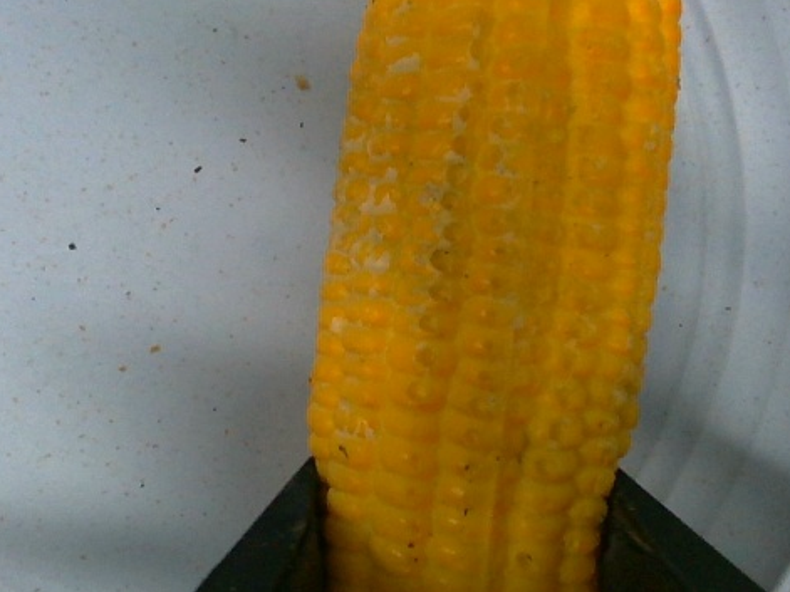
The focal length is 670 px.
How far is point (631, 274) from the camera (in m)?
0.085
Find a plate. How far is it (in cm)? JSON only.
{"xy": [101, 99], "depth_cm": 12.3}
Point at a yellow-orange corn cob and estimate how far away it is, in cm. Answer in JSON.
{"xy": [495, 232], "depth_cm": 7.9}
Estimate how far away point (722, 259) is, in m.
0.143
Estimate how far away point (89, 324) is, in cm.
12.5
